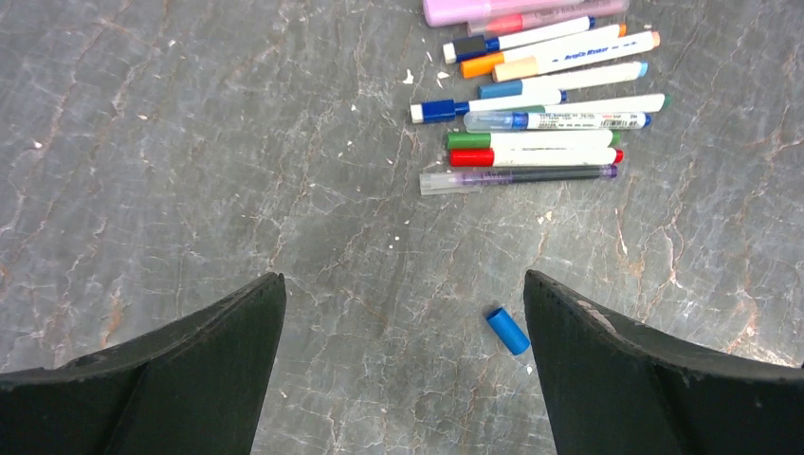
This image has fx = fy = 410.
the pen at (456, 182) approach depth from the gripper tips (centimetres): 12.8
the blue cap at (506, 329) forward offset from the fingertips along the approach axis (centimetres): 4.3
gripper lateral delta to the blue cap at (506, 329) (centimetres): right 6.9
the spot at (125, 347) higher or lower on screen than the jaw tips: lower
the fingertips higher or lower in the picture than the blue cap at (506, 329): higher
